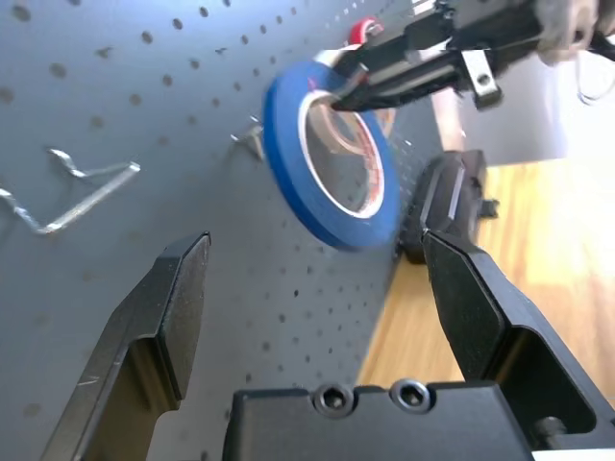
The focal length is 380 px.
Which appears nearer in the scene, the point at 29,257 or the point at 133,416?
the point at 133,416

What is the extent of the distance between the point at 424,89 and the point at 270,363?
0.21 m

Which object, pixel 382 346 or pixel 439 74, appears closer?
pixel 439 74

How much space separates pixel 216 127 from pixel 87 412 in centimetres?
20.1

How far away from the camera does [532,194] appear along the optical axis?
0.52 meters

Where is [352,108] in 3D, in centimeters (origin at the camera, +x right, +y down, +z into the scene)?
(3.5, -9.1, 26.8)

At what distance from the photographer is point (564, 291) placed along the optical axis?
1.224ft

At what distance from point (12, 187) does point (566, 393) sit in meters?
0.19

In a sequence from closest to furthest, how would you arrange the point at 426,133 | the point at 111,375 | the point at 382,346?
the point at 111,375 → the point at 382,346 → the point at 426,133

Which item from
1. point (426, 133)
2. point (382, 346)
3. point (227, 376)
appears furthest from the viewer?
point (426, 133)

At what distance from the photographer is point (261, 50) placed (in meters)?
0.28

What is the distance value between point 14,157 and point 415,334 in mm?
363

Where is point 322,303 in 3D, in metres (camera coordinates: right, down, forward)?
(0.016, 0.060, 0.321)

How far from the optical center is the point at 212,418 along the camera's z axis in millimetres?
217

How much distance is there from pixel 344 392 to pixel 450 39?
0.774 feet

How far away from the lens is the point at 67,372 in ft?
0.52

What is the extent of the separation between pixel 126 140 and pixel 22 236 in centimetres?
6.6

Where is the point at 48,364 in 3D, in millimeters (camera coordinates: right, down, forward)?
(-104, 53, 152)

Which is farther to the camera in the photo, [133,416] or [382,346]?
[382,346]

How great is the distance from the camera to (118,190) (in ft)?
0.60

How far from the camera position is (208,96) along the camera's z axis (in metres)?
0.23

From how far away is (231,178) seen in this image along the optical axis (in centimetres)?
24.3

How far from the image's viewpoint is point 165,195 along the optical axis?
20.3 cm
